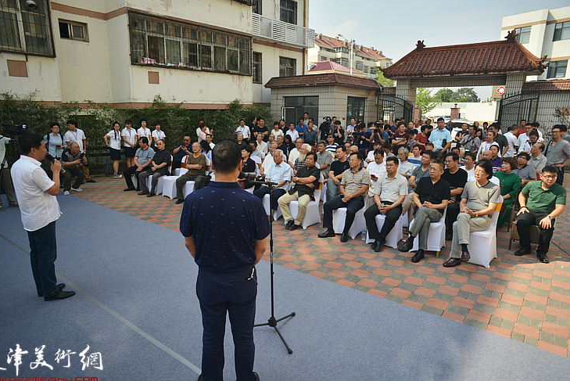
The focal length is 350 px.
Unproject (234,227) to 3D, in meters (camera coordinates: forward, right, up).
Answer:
(2.18, -0.32, -0.23)

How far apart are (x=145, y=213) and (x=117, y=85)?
23.4 feet

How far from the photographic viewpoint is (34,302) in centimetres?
376

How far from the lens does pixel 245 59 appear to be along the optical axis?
51.8ft

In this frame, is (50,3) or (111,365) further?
(50,3)

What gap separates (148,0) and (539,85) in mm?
14201

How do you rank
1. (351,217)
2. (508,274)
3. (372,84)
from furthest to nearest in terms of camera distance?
(372,84) > (351,217) > (508,274)

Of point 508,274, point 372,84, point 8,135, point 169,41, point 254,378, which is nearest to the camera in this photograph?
point 254,378

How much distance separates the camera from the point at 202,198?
218cm

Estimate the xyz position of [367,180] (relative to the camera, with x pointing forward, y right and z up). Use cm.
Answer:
(595, 141, 17)

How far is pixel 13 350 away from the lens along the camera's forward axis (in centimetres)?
299

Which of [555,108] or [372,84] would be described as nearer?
[555,108]

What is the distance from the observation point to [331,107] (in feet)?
50.3

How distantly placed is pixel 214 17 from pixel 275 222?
35.7 feet

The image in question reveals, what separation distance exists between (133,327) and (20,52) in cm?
979

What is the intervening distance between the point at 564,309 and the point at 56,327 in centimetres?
524

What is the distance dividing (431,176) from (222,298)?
13.8 feet

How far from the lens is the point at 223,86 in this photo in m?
14.9

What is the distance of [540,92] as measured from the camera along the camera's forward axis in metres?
12.9

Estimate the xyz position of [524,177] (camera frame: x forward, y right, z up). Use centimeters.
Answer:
(650, 441, 24)

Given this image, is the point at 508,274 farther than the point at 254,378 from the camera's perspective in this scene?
Yes

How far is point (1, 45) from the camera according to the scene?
919 cm

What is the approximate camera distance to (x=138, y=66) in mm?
11971
